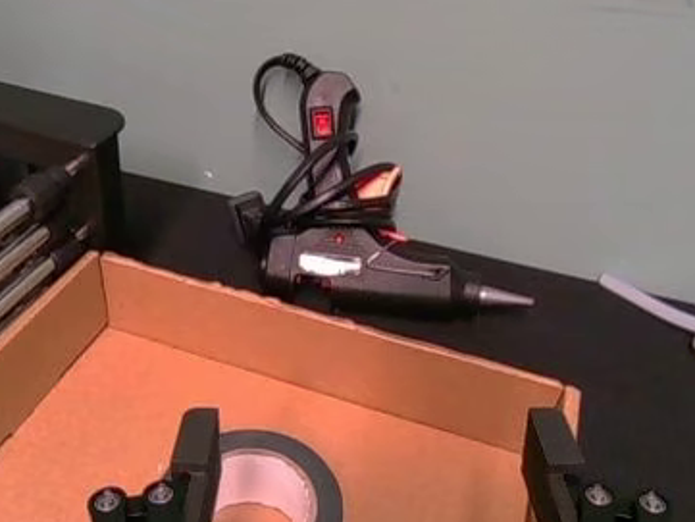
Camera distance of the roll located at x=257, y=511? Answer in centimeters.
~27.0 cm
Between the spot at pixel x=285, y=166 and the spot at pixel x=25, y=417, which is nearer the lens?
The spot at pixel x=25, y=417
Measure the spot at pixel x=439, y=332 to the roll located at x=257, y=511, straight line. Answer in centimeters.
~12.2 cm
distance from camera to the spot at pixel x=555, y=307? Answer in centimeters.
~37.0 cm
Give the depth of the spot at pixel x=439, y=332 relative to the camera. Answer in centimeters.
~35.1 cm
Using depth, how far is the spot at pixel x=25, y=417 from the spot at pixel x=149, y=249? Answer in centimeters.
~11.8 cm
